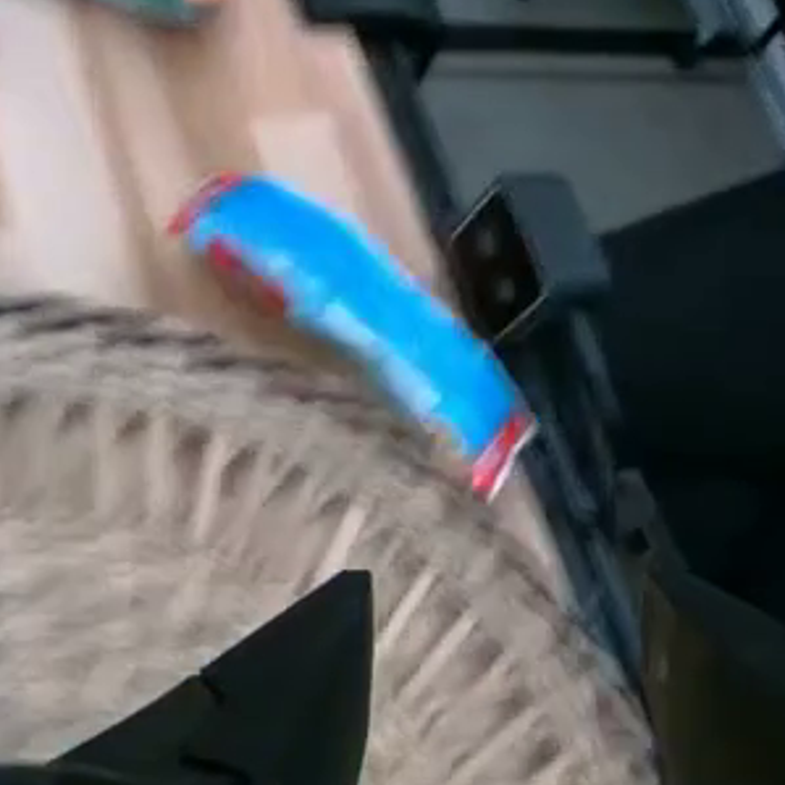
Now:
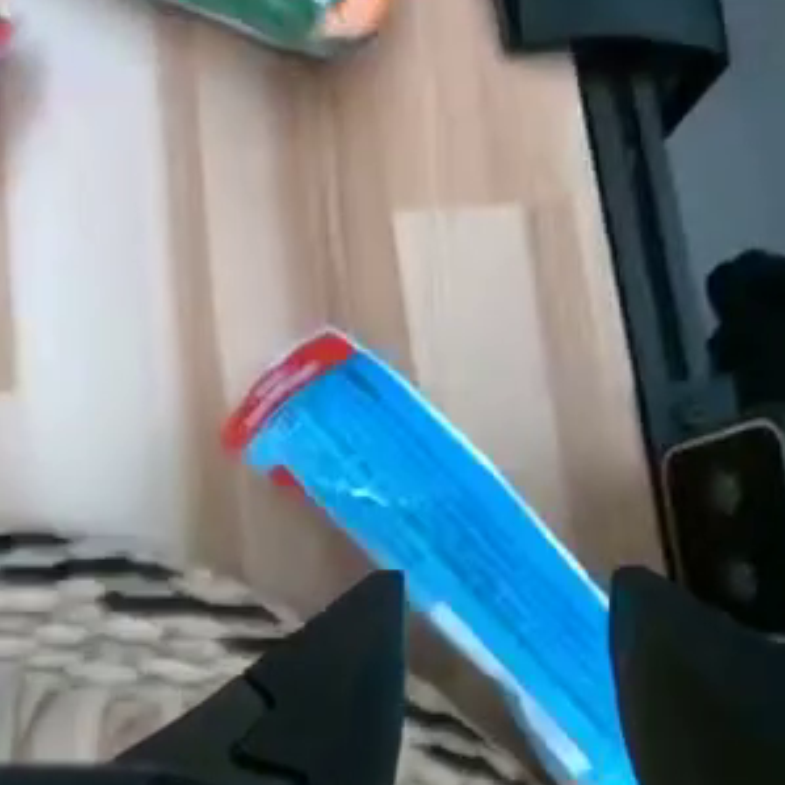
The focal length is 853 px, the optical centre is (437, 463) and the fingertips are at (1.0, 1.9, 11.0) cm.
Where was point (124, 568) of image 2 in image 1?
[112, 320]
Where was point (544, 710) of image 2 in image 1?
[404, 363]
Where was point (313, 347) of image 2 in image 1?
[221, 174]
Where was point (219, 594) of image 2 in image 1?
[180, 332]
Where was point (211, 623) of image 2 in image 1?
[178, 350]
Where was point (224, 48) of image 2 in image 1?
[112, 22]
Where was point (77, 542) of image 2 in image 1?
[75, 306]
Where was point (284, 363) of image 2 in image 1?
[201, 190]
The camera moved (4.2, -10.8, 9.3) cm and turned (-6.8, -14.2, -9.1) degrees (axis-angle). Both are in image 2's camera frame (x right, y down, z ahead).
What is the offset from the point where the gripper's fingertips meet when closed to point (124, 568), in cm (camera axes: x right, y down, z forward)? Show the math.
Match in image 1: (112, 320)
Lens distortion: small
Corrected for the turn = (112, 320) rotated by (6.8, 14.2, 9.1) degrees = (364, 192)
Shift in y = 192 - 568 = -376 px
Pixels from centre = 192 - 463 = -271 px
Depth = (focal length × move down - pixels from centre × move ahead) / shift = (853 × (-10.8) - (-271) × 9.3) / (-376) = (-9212.4 - (-2520.3)) / (-376) = -6692.1 / (-376) = 17.8 cm
Right of the camera = (x - centre x) × depth / focal length = (124 - 437) × 17.8 / 853 = -6.5 cm
Down from the camera = (y - centre y) × depth / focal length = (568 - 463) × 17.8 / 853 = 2.2 cm
From the fingertips = (right, down, depth) - fingertips = (-6.5, 2.2, 17.8) - (1.0, 1.9, 11.0) = (-7.5, 0.3, 6.8) cm
Is that point where the fingertips would close? no
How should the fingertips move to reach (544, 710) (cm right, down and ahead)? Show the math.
Match in image 1: (404, 363)
Lens distortion: small
Corrected for the turn = (404, 363) rotated by (6.8, 14.2, 9.1) degrees = (645, 268)
Shift in y = 268 - 710 = -442 px
Pixels from centre = 268 - 463 = -195 px
Depth = (focal length × move down - pixels from centre × move ahead) / shift = (853 × (-10.8) - (-195) × 9.3) / (-442) = (-9212.4 - (-1813.5)) / (-442) = -7398.9 / (-442) = 16.7 cm
Right of the camera = (x - centre x) × depth / focal length = (544 - 437) × 16.7 / 853 = 2.1 cm
Down from the camera = (y - centre y) × depth / focal length = (710 - 463) × 16.7 / 853 = 4.8 cm
From the fingertips = (right, down, depth) - fingertips = (2.1, 4.8, 16.7) - (1.0, 1.9, 11.0) = (1.1, 2.9, 5.7) cm
Is that point where the fingertips would close? no
